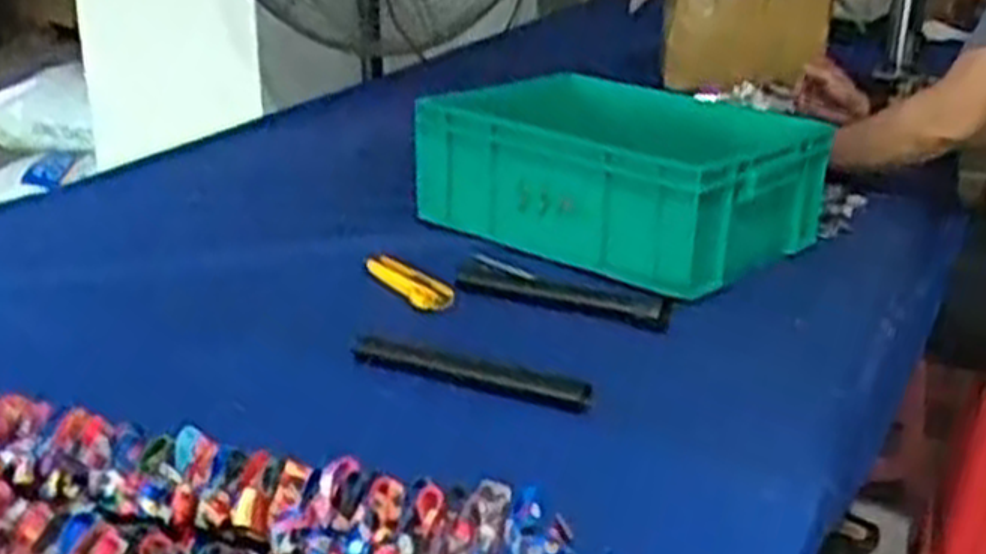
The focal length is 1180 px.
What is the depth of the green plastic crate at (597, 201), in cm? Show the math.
Opposite edges: (415, 142), (818, 225)
Actual span parallel to the image plane ≈ 46.1 cm
Span in the image = √((818 − 415)² + (225 − 142)²) = 411 px
Depth = focal length × actual span / span in the image = 1180 × 46.1 / 411 = 132.4 cm
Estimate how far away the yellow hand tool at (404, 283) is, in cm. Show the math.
Opposite edges: (364, 261), (452, 305)
Actual span parallel to the image plane ≈ 10.0 cm
Span in the image = √((452 − 364)² + (305 − 261)²) = 98 px
Depth = focal length × actual span / span in the image = 1180 × 10.0 / 98 = 120.4 cm
